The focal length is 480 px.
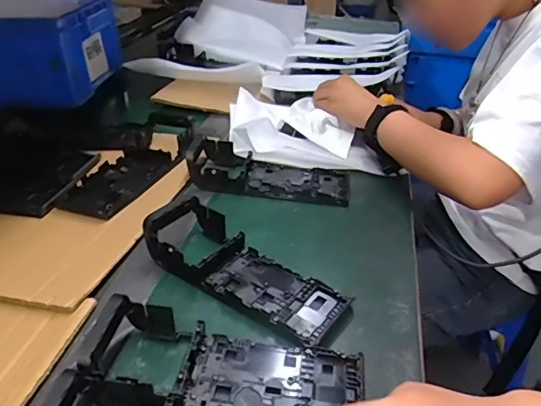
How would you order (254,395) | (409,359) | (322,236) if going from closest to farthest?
(254,395), (409,359), (322,236)

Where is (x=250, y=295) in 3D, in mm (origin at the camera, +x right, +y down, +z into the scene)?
(-19, 91, 476)

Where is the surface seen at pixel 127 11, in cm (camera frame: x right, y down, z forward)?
(-49.5, -66.1, 170.2)

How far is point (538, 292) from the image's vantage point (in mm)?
833

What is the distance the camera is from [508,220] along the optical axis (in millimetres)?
766

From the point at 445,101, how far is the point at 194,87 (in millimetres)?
794

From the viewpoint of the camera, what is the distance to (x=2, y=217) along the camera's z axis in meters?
0.572

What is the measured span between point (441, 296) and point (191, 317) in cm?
53.1

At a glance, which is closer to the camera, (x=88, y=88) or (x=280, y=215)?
(x=280, y=215)

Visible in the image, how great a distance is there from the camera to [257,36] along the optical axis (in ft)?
3.925

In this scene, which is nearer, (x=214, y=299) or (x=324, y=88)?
(x=214, y=299)

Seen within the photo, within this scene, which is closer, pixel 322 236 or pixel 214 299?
pixel 214 299

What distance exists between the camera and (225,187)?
25.28 inches

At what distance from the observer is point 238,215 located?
0.611 metres

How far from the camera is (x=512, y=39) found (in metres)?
0.735

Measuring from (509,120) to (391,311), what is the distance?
0.858 feet

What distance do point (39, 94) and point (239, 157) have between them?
38.8cm

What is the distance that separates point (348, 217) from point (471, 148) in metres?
0.172

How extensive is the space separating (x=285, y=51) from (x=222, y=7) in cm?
18.7

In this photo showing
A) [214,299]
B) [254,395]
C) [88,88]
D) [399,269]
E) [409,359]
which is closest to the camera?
[254,395]

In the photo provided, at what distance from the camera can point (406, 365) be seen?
42.5cm

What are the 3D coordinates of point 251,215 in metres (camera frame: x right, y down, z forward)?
(-0.024, 0.015, 0.611)

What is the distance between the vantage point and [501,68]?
713 millimetres
